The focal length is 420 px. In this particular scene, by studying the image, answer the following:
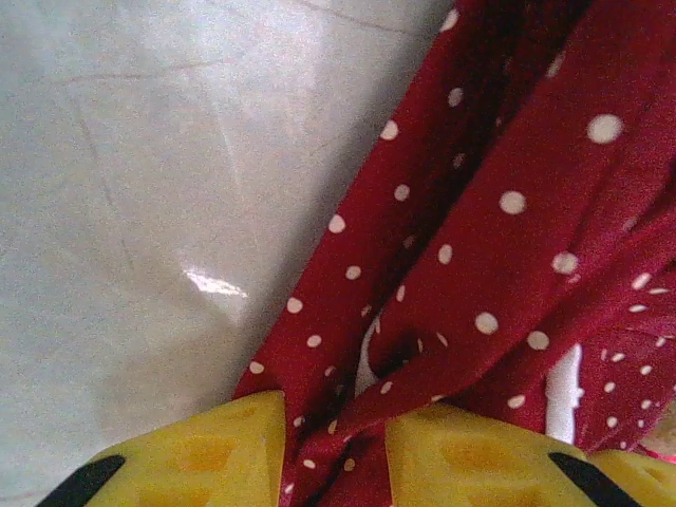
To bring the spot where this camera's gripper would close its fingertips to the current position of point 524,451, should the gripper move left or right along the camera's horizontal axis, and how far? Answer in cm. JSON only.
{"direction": "right", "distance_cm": 2.9}

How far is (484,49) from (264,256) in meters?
0.05

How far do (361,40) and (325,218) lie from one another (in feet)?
0.10

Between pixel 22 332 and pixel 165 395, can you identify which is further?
pixel 165 395

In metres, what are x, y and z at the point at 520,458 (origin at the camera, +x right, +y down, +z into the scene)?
(0.028, 0.031, 0.062)

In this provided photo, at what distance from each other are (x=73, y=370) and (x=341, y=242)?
4.9 cm

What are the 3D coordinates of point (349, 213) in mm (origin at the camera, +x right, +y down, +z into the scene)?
(3, -7, 69)

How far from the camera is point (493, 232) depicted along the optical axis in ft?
0.20

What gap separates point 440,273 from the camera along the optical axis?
0.217 feet

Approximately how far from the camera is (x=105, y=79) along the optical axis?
0.05 m

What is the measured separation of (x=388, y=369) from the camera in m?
0.08

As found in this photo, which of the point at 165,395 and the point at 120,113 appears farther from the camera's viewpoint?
the point at 165,395

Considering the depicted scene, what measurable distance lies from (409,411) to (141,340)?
0.160ft

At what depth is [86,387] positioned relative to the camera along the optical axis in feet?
0.23

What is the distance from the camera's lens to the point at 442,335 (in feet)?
0.22

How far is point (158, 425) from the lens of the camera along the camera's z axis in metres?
0.09

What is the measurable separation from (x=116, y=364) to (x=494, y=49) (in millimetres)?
80

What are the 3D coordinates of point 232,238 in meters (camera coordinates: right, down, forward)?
(-0.016, -0.003, 0.069)

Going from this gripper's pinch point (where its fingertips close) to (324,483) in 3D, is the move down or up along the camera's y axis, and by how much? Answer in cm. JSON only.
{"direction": "down", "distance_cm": 1.9}

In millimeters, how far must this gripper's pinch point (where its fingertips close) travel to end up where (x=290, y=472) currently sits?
19

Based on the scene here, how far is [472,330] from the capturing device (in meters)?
0.07

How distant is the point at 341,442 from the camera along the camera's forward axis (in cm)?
8.7

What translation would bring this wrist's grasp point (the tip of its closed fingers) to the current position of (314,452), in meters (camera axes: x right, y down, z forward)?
(-0.005, 0.008, -0.003)

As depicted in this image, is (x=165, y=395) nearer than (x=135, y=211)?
No
